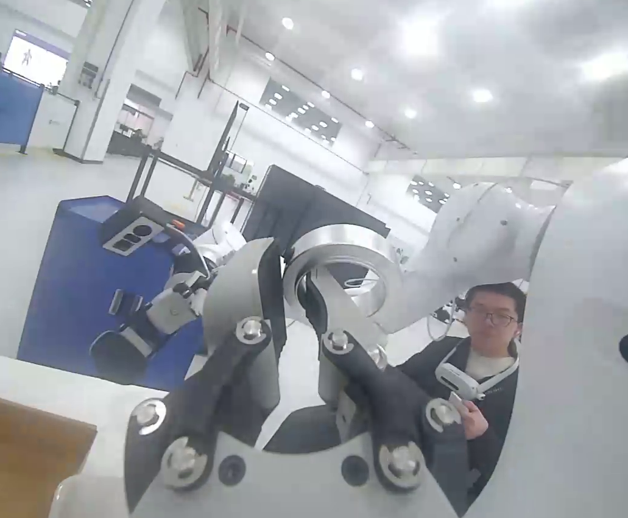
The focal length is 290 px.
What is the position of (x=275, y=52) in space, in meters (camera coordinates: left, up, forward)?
(0.835, 4.512, 6.306)

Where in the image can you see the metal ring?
(340, 269)

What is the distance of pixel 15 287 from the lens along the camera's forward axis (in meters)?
1.59

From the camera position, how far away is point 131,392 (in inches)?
20.70

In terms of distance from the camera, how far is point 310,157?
7103mm

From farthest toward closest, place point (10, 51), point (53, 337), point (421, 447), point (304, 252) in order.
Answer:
1. point (10, 51)
2. point (53, 337)
3. point (304, 252)
4. point (421, 447)

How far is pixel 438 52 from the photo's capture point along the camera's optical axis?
4.34m

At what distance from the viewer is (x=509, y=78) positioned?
4.16 m

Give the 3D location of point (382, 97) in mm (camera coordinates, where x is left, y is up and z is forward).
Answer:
(-1394, 3298, 6041)

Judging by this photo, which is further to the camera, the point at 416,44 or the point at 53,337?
the point at 416,44

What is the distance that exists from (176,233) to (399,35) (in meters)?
5.43

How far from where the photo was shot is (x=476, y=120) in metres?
5.31

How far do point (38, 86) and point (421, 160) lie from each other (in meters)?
7.33

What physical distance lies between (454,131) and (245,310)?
6954mm

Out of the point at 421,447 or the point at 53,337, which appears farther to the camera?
the point at 53,337

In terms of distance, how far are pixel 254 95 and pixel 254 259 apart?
25.361 feet

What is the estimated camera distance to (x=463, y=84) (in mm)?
4686

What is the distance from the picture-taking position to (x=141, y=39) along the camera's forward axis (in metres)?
4.35
